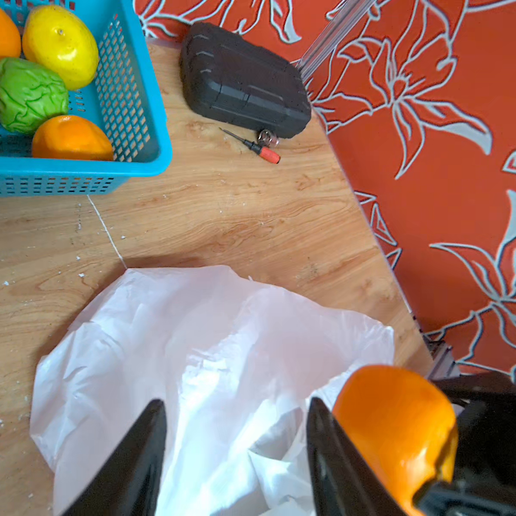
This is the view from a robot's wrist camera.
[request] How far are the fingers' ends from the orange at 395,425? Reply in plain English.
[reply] About 0.101 meters from the orange at 395,425.
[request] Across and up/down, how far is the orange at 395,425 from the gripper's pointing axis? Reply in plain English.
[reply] You'd move 0.082 meters right and 0.051 meters down.
